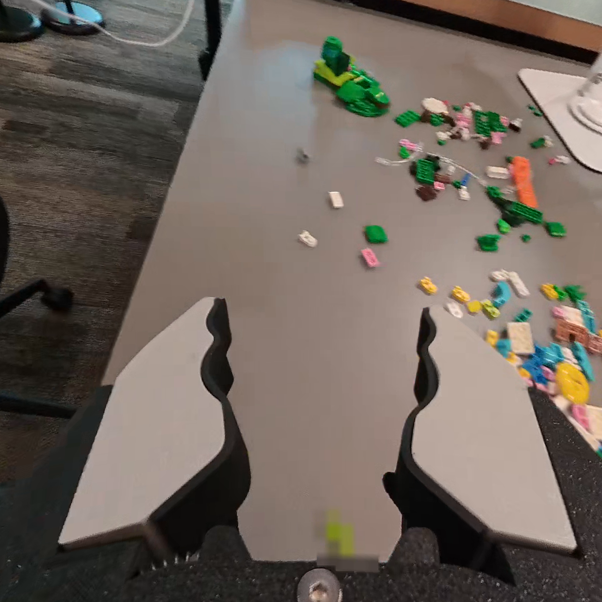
Prompt: Is the spot at column 292, row 248 located more distant from the camera compared to the small green build at column 348, row 80? (yes/no)
Response: No.

Prompt: distance camera the spot at column 268, row 2
Measure in millimeters. Use a full sentence.
Response: Along the camera's viewing axis, the spot at column 268, row 2 is 556mm out.

Prompt: how far is the spot at column 130, row 268 from the small green build at column 348, row 80 in real life
Measure in millimeters. Use a full sentence.
Response: distance from the small green build at column 348, row 80 to the spot at column 130, row 268 is roughly 893mm

Prompt: Which is more close to camera, the spot at column 130, row 268 or the spot at column 508, row 17? Use a full sentence.
Response: For the spot at column 130, row 268 versus the spot at column 508, row 17, closer to the camera is the spot at column 508, row 17.

Prompt: The spot at column 357, row 61: less than 300mm from camera? (yes/no)
Response: No.

Prompt: From where this photo was taken, how far away is the spot at column 169, row 162? Measure in millimeters. Use a full sentence.
Response: Seen from the camera, the spot at column 169, row 162 lies at a depth of 1429mm.

Prompt: Distance of the spot at column 555, row 17 from the lens? Measure in millimeters. Use a full sentence.
Response: Seen from the camera, the spot at column 555, row 17 lies at a depth of 590mm.

